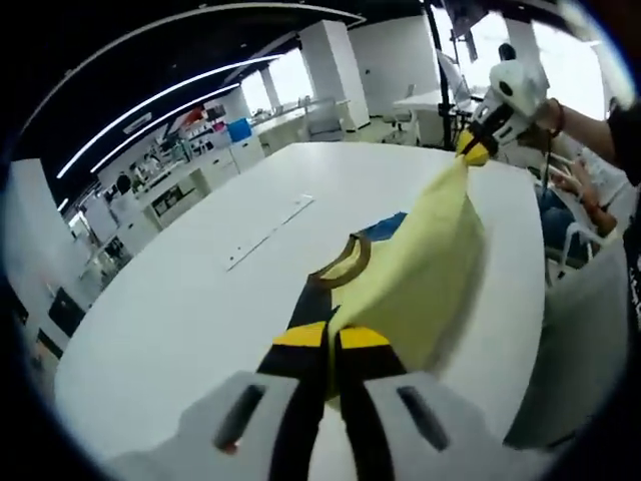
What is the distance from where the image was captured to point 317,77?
11.678ft

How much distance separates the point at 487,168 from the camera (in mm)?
500

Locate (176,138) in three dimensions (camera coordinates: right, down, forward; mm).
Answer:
(-3996, -2568, 4052)

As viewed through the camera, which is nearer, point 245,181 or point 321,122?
point 245,181

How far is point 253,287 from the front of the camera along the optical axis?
38.0 cm

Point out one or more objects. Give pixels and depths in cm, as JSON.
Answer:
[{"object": "blue sheet", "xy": [385, 226], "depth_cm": 41.1}, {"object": "pale flat rectangular panel", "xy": [267, 232], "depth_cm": 50.7}]

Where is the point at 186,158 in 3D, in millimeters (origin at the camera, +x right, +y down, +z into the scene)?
(-3709, -2029, 4346)

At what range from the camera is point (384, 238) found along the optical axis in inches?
15.18

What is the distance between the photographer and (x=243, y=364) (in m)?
0.259

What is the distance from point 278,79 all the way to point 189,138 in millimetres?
2988

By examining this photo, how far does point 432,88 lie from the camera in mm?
3206

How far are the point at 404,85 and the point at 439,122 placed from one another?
2227 mm

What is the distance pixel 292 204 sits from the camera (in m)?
0.580

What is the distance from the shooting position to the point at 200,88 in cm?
439.1

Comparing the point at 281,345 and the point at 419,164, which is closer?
the point at 281,345

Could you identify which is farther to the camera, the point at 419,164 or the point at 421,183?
the point at 419,164

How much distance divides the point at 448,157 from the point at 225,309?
76.4 centimetres

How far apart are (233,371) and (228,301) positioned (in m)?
0.148
